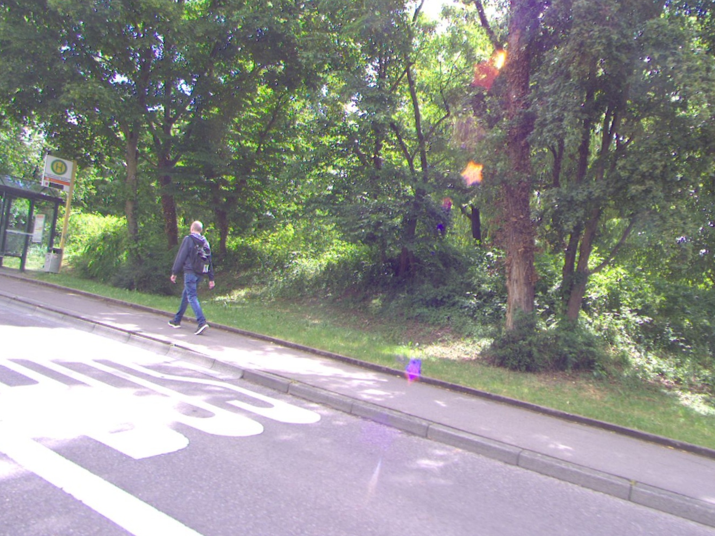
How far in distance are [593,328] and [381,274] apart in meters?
7.62

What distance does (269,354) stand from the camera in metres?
8.49

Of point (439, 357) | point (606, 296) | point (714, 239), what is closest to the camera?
point (439, 357)

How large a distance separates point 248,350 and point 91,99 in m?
9.56

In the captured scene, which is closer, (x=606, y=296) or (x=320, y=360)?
(x=320, y=360)

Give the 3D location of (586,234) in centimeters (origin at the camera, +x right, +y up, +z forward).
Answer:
(450, 64, 1008)

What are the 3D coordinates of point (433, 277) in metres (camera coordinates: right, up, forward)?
(2.34, -0.28, 16.17)

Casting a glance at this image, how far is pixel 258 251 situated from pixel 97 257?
541 cm

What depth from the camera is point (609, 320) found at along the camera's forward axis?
445 inches

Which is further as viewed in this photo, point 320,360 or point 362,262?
point 362,262

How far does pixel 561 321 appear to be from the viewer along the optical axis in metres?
10.6

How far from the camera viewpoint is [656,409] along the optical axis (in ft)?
24.0

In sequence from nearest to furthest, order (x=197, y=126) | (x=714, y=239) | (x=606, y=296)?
(x=606, y=296) < (x=714, y=239) < (x=197, y=126)

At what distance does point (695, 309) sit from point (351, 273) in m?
10.1

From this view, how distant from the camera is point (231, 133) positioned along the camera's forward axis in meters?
18.7

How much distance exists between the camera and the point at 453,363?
29.9ft

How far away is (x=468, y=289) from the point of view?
46.9 feet

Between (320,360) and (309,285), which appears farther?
(309,285)

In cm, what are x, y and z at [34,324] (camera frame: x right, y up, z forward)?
(-522, -91, 943)

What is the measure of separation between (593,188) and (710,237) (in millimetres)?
9998

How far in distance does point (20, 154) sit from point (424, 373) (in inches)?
1057

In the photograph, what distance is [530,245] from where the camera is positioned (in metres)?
10.1

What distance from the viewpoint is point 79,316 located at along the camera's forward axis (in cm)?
994
